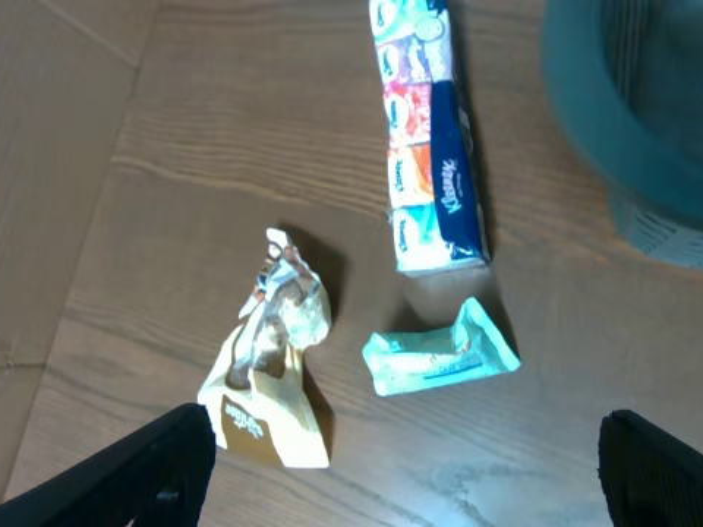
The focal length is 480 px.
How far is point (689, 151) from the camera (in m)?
0.371
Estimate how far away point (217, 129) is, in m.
0.549
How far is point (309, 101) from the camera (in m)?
0.517
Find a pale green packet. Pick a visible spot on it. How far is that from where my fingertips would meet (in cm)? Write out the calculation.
Where the fingertips would meet: pixel (401, 432), depth ~ 9.5 cm
Pale green packet: pixel (450, 356), depth ~ 37.4 cm
Ahead = object depth - fingertip depth = 37.4 - 9.5 = 27.9 cm
Right of the fingertips ~ 3.6 cm
Down from the fingertips ~ 3.9 cm
Distance = sqrt(ahead**2 + right**2 + down**2) = sqrt(27.9**2 + 3.6**2 + 3.9**2) = 28.4 cm
